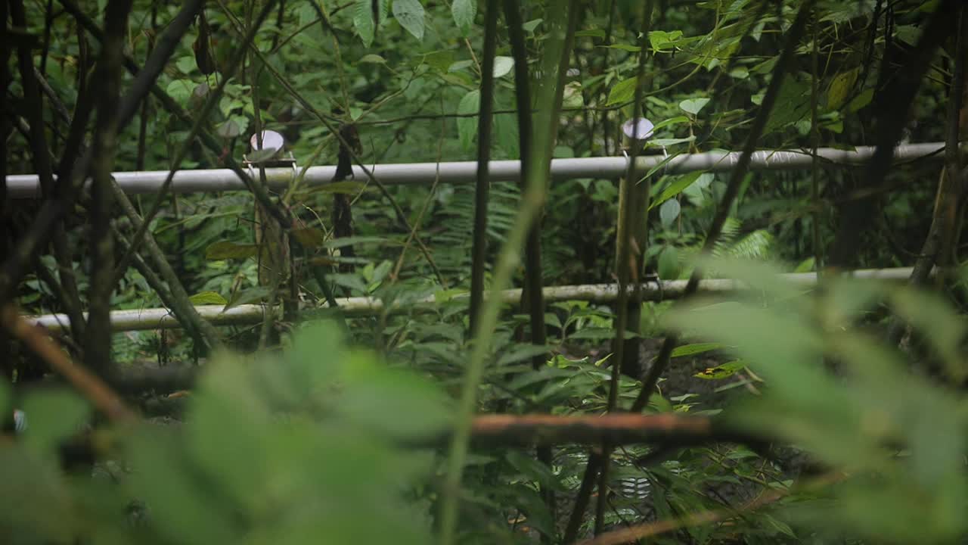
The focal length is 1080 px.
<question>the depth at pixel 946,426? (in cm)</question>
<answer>138.7</answer>
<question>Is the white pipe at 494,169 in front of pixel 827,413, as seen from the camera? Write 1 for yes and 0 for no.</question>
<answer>0</answer>
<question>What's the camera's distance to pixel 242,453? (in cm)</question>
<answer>137.5</answer>
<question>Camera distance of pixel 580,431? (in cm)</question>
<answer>149.6</answer>
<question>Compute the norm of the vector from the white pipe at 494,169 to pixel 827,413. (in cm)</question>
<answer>229.0</answer>
